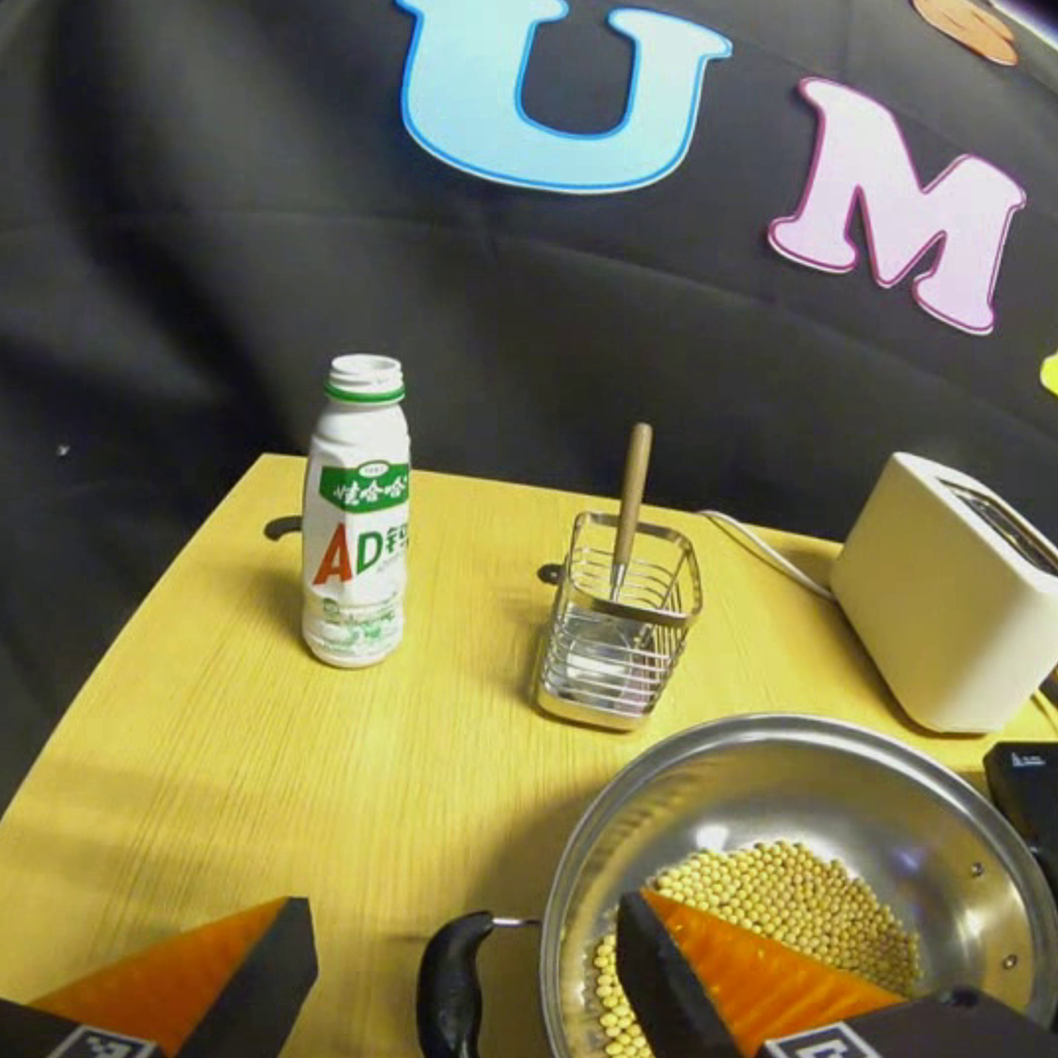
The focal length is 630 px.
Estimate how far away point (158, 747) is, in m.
0.302
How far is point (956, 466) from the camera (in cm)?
65.9
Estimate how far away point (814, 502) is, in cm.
69.8
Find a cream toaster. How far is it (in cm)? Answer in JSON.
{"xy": [962, 591], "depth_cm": 35.6}
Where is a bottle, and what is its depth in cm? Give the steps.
Position in the image: (356, 516)
Opposite edges: (305, 508), (407, 511)
Size in the image = √((407 - 305)² + (511 - 508)²) = 102 px
Actual size ≈ 5.4 cm
Distance from the camera = focal length · actual size / size in the image = 630 · 5.4 / 102 = 33.4 cm
